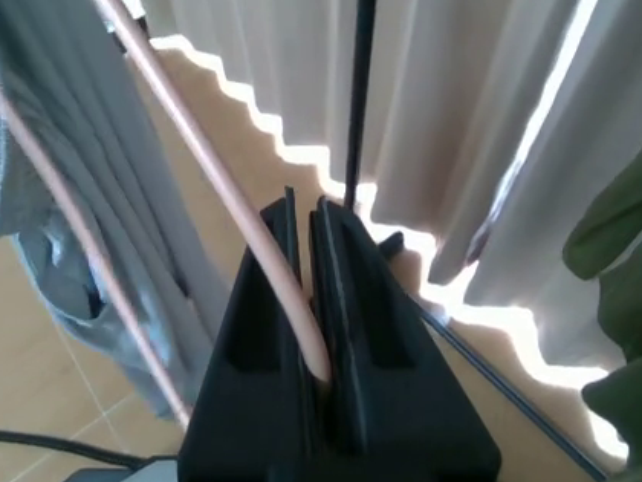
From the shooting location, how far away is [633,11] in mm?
579

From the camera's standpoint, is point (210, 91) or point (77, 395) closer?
point (77, 395)

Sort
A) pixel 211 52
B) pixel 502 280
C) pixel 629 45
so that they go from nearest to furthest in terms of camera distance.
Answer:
pixel 629 45
pixel 502 280
pixel 211 52

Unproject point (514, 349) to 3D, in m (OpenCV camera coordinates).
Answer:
(0.427, 0.242, 1.156)

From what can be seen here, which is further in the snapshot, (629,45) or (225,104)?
(225,104)

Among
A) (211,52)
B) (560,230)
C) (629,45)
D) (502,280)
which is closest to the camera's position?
(629,45)

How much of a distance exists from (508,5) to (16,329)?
127.5cm

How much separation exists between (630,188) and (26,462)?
1232 millimetres

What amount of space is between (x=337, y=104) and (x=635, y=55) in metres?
0.641

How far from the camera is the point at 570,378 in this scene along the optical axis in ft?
3.651

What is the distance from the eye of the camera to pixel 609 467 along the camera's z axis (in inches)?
40.09

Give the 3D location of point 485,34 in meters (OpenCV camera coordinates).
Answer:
(0.251, -0.318, 0.790)

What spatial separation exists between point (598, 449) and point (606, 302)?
0.488 m

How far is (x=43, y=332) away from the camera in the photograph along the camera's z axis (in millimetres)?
1194

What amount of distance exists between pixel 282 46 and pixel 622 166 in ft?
2.602

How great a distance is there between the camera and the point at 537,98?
2.378ft

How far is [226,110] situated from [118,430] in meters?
1.025

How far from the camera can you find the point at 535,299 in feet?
3.548

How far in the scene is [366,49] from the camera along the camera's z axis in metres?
0.679

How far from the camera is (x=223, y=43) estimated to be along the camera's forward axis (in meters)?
1.458

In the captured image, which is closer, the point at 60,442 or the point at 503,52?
the point at 503,52

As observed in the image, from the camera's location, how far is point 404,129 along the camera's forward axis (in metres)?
1.035

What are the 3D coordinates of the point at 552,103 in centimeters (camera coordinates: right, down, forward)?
(31.5, -18.9, 71.3)
